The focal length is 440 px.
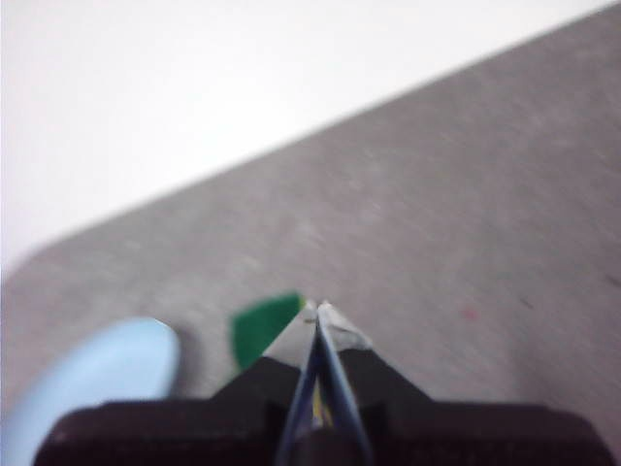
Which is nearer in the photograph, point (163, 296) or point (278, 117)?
point (163, 296)

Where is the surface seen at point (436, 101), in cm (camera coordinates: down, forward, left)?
(-19.5, 65.5, -17.6)

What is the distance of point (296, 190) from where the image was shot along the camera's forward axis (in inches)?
24.41

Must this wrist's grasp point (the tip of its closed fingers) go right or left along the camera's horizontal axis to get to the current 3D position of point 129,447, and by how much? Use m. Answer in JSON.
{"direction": "left", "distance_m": 0.023}

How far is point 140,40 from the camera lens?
2.406 feet

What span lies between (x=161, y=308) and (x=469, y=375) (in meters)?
0.370

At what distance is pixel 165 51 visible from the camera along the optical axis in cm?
73.9

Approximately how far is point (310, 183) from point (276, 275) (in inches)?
7.86

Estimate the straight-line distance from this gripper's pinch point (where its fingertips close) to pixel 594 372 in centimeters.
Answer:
18.6

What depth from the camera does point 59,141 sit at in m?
0.862

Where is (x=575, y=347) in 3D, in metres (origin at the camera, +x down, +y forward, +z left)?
(0.066, 0.251, -0.147)

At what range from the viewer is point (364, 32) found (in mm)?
685

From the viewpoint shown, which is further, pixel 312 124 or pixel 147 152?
pixel 147 152

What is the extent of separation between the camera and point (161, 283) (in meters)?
0.568

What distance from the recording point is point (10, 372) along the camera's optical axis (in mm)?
558

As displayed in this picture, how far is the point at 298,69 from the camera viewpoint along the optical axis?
73.0 centimetres

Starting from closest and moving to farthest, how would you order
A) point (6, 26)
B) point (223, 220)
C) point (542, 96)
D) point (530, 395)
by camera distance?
point (530, 395) → point (542, 96) → point (223, 220) → point (6, 26)

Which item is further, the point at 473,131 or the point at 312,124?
the point at 312,124

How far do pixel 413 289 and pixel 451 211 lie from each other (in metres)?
0.103

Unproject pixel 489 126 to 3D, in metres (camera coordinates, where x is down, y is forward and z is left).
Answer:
(-0.122, 0.512, -0.199)

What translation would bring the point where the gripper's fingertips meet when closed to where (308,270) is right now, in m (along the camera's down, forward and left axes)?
(0.013, 0.306, 0.010)

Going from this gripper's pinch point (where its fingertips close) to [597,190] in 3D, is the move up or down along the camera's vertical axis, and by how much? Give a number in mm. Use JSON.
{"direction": "up", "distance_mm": 58}

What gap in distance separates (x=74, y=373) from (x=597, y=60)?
0.687 m

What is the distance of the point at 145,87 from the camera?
0.780 metres

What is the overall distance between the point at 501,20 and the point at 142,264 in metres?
0.646

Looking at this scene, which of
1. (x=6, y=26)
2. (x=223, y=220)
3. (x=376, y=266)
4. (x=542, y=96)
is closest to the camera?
(x=376, y=266)

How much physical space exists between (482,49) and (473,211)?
40.6 centimetres
